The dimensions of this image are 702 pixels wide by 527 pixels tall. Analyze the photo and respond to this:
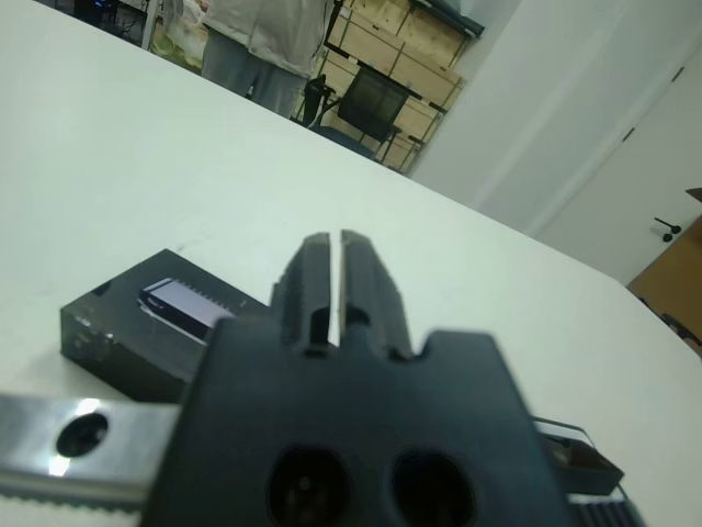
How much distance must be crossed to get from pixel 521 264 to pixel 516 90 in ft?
5.944

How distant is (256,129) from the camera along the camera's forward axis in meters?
0.440

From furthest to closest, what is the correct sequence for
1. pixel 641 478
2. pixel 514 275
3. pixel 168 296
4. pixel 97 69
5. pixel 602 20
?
pixel 602 20 > pixel 514 275 > pixel 97 69 > pixel 641 478 > pixel 168 296

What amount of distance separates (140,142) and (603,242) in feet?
7.146

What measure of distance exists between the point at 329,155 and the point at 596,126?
6.963ft

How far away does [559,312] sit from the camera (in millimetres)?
394

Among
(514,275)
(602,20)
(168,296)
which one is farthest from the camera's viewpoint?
(602,20)

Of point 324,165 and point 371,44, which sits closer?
point 324,165

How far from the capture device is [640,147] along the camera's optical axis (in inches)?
68.12

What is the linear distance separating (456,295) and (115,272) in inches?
10.55

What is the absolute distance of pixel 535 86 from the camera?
1791 millimetres

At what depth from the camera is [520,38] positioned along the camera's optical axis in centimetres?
170.6

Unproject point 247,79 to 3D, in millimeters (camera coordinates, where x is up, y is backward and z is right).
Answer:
(643, -1119, -293)

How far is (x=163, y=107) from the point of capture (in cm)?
35.5

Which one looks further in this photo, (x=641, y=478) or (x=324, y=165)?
(x=324, y=165)

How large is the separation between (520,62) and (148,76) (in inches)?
80.03

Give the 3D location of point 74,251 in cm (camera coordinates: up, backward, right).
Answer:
(0.7, -15.5, -12.4)

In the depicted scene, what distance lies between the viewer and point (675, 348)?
0.504m

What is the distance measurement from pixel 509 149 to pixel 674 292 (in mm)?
1094

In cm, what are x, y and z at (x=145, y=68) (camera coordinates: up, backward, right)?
(26.5, -43.3, -25.1)

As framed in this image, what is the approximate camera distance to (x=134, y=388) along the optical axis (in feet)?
0.361

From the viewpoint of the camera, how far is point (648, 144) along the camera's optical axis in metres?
1.688
